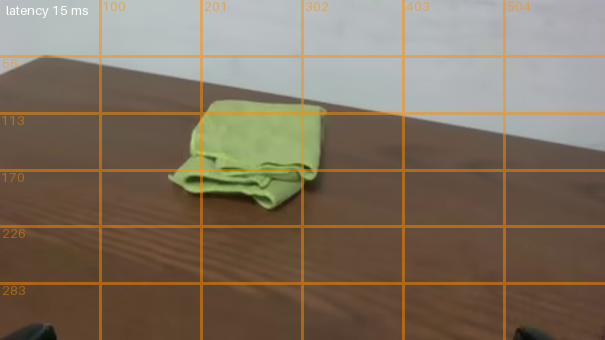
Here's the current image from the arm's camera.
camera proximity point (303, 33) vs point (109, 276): Point (109, 276).
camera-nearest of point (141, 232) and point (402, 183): Point (141, 232).
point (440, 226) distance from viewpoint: 0.424m.
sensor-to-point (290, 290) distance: 0.342m.
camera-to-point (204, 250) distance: 0.369m.
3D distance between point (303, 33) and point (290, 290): 0.388m.
